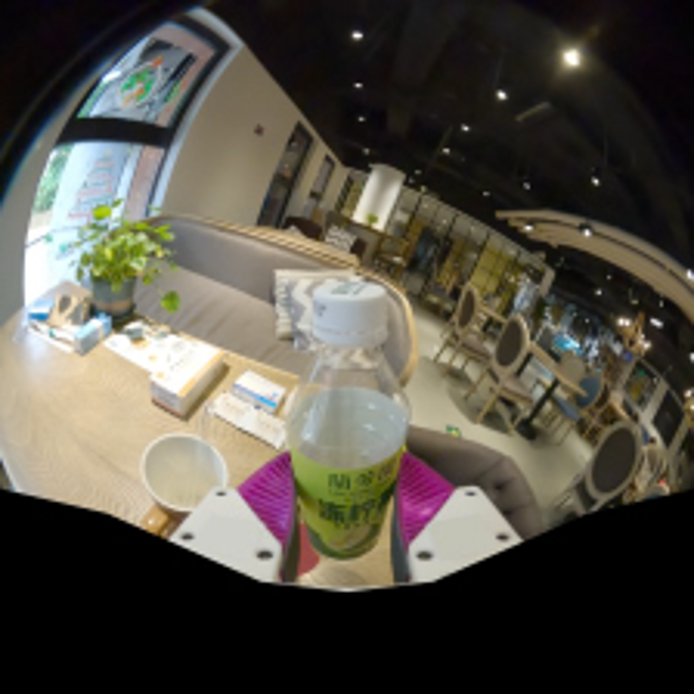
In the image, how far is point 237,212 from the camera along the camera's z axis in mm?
2580

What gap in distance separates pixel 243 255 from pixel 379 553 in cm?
147.8

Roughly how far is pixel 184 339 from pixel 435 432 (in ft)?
2.468

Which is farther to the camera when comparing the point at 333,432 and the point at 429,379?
the point at 429,379

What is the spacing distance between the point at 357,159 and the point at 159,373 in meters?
6.182

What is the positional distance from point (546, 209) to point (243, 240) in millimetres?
4569

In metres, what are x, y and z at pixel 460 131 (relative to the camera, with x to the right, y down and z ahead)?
(1.489, -2.860, 2.485)

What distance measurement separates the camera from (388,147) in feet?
13.338

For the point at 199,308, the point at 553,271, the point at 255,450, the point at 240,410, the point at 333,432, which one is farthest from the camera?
the point at 553,271

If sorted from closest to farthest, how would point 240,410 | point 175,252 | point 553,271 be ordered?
point 240,410 → point 175,252 → point 553,271

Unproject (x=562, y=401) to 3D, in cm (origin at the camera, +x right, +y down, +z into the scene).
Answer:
(256.1, 66.8, 241.6)

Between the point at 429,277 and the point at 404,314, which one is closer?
the point at 404,314

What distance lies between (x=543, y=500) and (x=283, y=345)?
2318 mm

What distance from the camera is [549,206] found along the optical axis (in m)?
2.922

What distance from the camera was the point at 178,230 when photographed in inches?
51.31

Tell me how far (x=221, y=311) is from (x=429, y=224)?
5.768 metres

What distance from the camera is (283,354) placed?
1085mm

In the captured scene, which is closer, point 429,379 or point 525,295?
point 429,379

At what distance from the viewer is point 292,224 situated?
3.747m

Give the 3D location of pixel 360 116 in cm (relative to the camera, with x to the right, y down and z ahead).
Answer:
(19.2, -360.8, 307.0)

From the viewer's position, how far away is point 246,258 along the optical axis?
4.512 feet

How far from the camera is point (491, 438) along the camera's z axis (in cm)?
208.1

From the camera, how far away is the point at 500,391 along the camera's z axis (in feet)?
6.640
